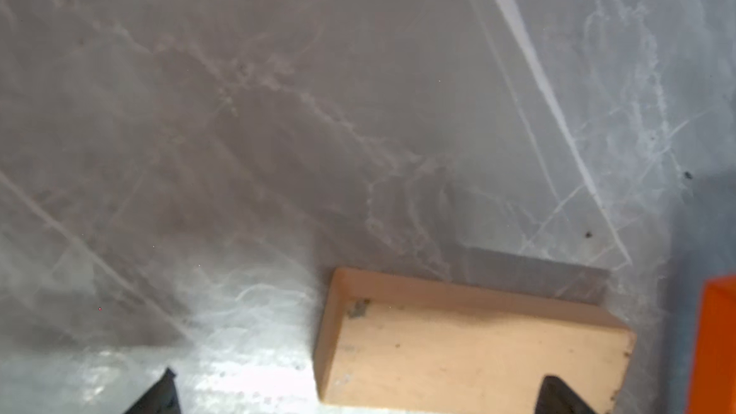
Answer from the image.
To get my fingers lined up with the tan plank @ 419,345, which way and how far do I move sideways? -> right 0.015 m
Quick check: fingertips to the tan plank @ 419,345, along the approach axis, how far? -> around 0.014 m
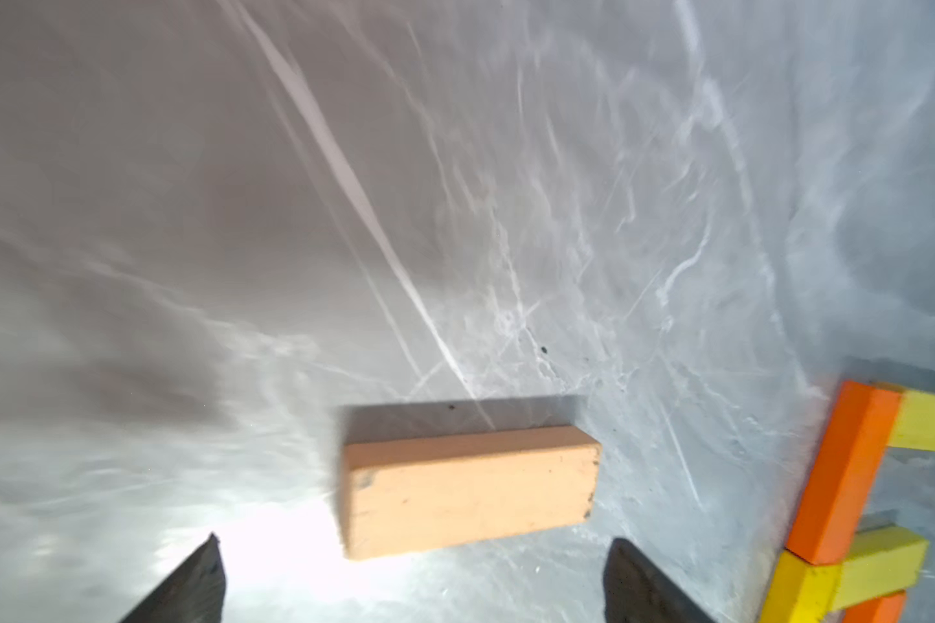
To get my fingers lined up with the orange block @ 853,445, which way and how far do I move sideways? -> right 0.215 m
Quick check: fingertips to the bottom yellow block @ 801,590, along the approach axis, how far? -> around 0.078 m
